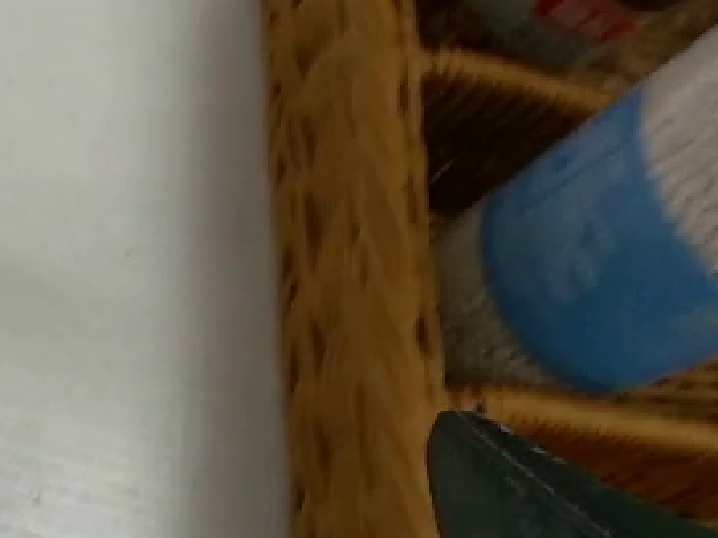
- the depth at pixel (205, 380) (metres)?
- 0.258 m
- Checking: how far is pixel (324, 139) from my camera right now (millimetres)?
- 269 mm
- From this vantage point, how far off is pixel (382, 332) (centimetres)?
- 21.8 cm
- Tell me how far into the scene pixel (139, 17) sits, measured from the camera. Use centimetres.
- 29.1 cm
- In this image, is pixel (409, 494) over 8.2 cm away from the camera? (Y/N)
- Y
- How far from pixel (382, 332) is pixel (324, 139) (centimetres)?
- 7.1 cm
